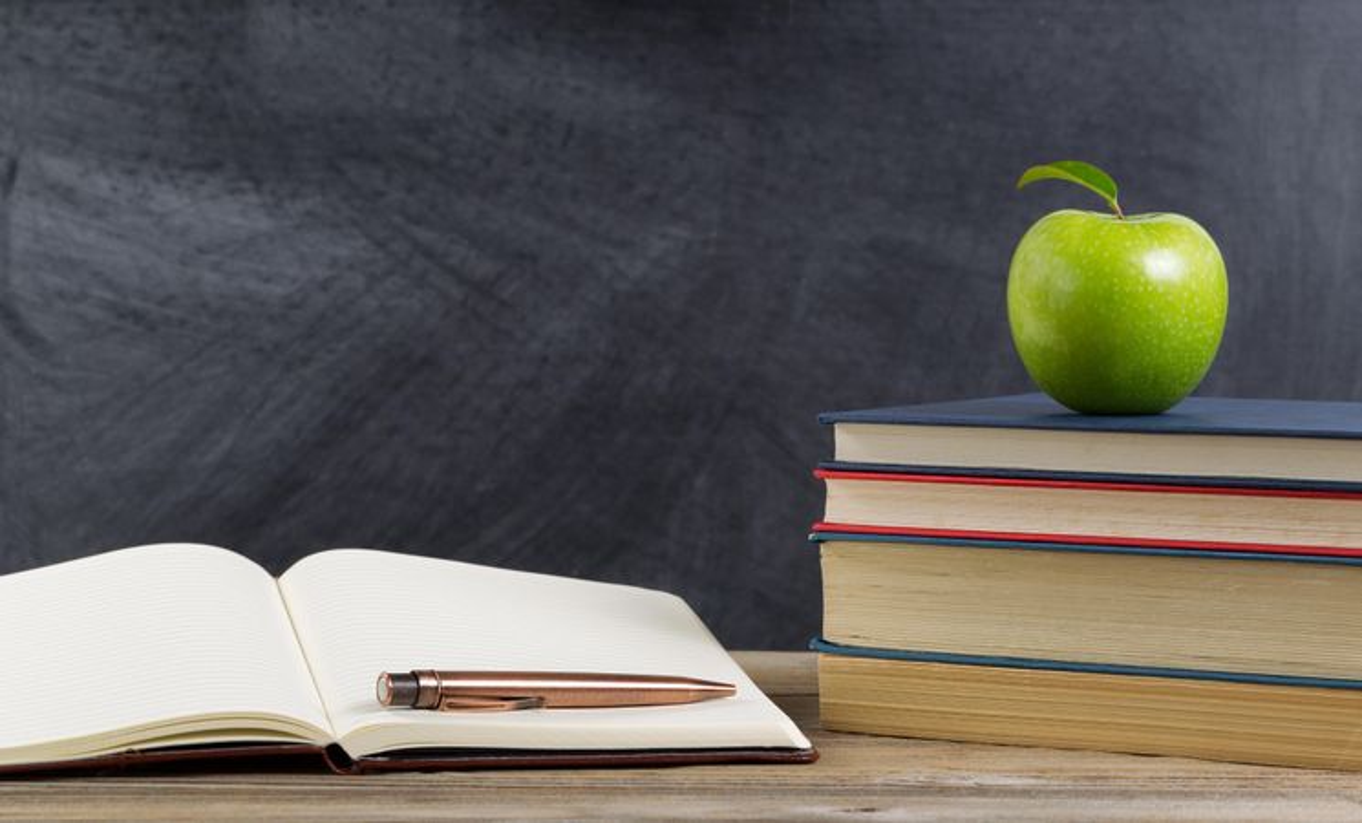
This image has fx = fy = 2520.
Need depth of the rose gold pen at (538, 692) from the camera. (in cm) 92.8 centimetres
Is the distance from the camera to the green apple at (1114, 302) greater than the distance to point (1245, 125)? no
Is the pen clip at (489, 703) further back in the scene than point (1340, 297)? no
